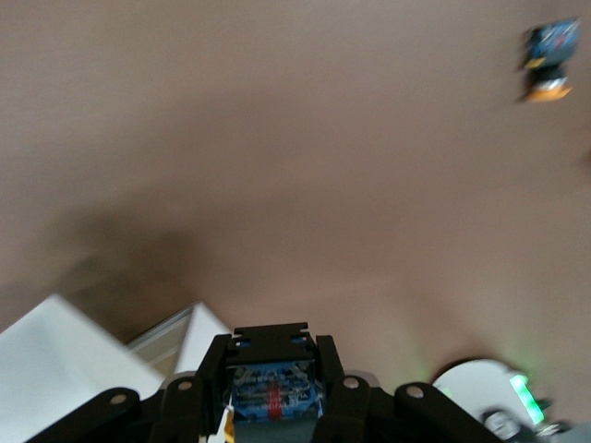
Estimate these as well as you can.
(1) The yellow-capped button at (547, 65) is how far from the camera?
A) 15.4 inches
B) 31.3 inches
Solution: A
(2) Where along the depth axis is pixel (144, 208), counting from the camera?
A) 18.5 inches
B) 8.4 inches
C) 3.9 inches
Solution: A
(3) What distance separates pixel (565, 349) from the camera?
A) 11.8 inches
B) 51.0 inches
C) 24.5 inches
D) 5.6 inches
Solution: C
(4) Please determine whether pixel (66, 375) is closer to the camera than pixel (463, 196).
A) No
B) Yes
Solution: B
